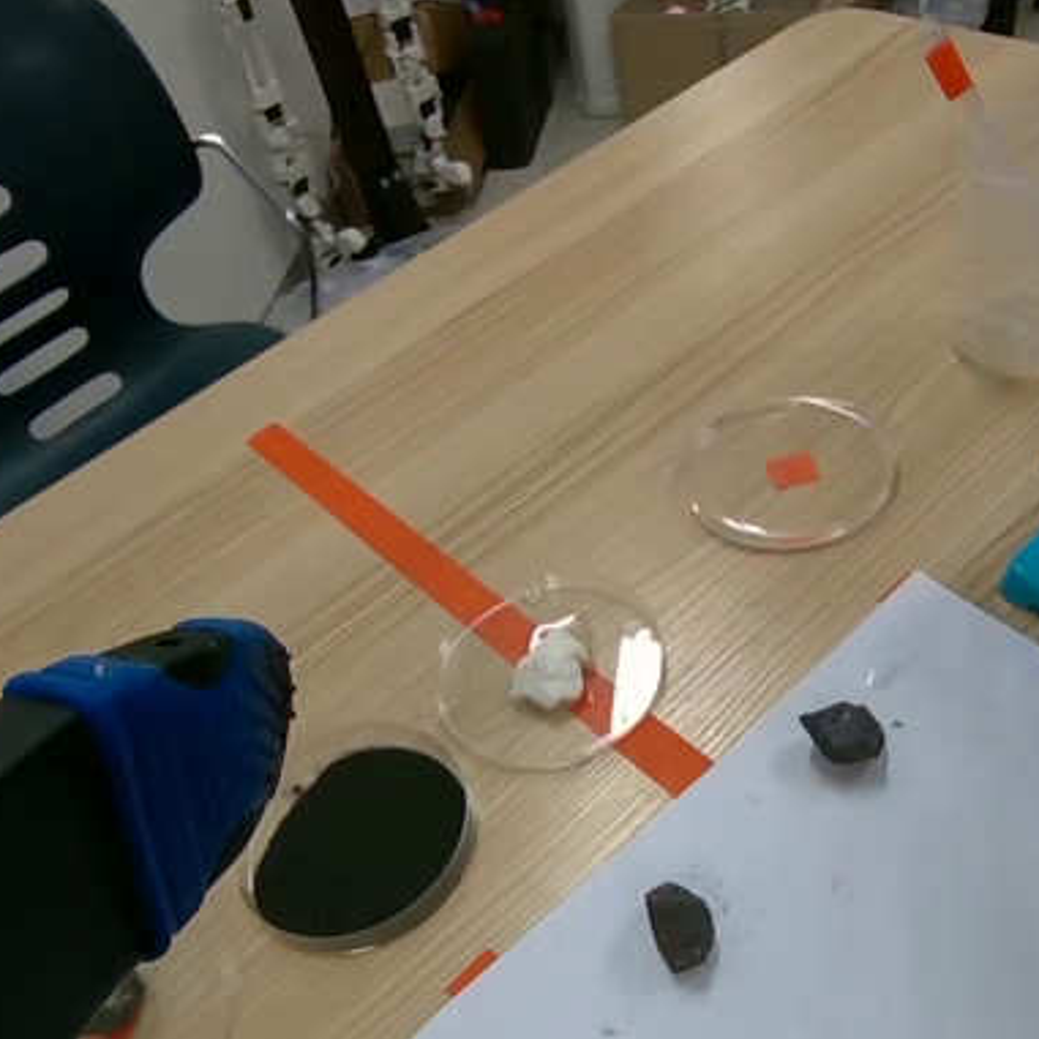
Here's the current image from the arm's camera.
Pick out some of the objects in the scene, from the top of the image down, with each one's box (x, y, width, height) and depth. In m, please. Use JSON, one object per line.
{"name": "red plastic block", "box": [927, 35, 47, 66], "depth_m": 0.430}
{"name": "clear glass petri dish", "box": [676, 395, 224, 156], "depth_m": 0.469}
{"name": "red plastic block", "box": [766, 450, 55, 41], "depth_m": 0.472}
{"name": "clear glass petri dish", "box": [439, 575, 226, 197], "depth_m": 0.427}
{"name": "white cotton piece", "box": [510, 630, 79, 79], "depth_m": 0.406}
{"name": "dark rock", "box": [799, 704, 87, 62], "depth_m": 0.363}
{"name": "round black disc", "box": [251, 747, 218, 197], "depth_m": 0.386}
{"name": "dark rock", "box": [646, 881, 68, 93], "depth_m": 0.331}
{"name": "dark rock", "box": [82, 971, 65, 65], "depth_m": 0.363}

